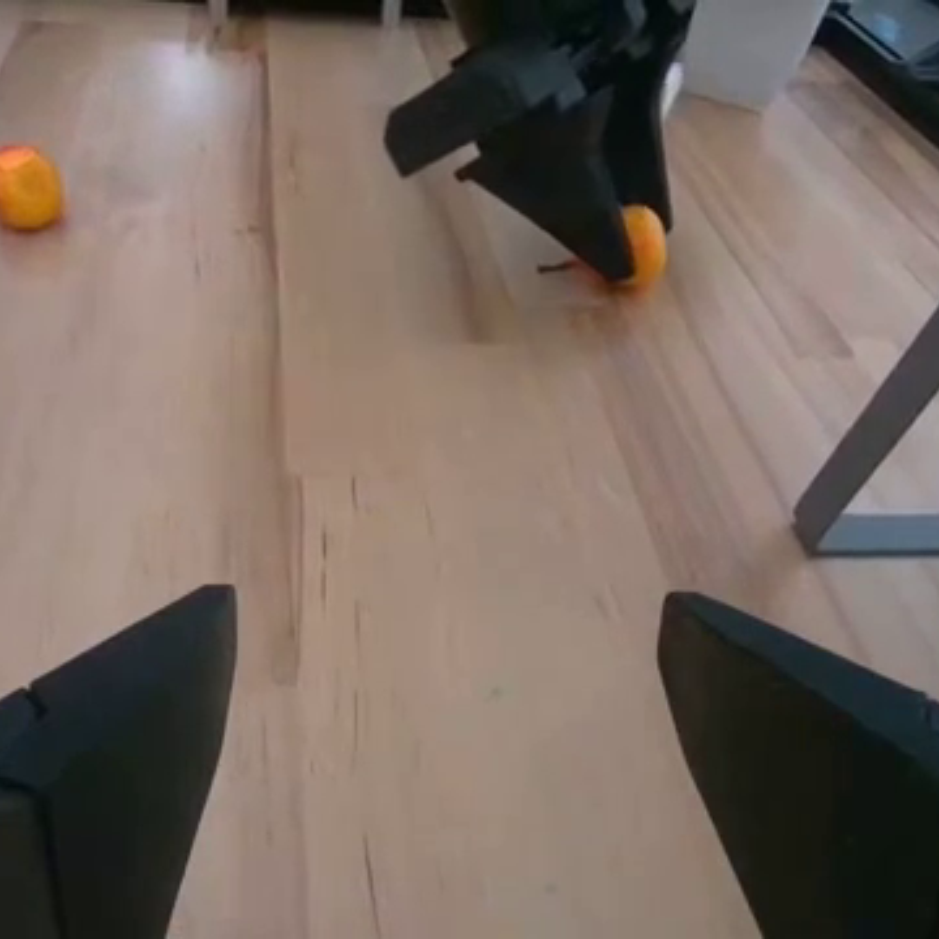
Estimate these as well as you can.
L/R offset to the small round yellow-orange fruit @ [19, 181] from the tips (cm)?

15.3 left

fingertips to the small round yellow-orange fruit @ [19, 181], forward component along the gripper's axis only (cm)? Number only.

25.0

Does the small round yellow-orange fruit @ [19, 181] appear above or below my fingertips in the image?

above

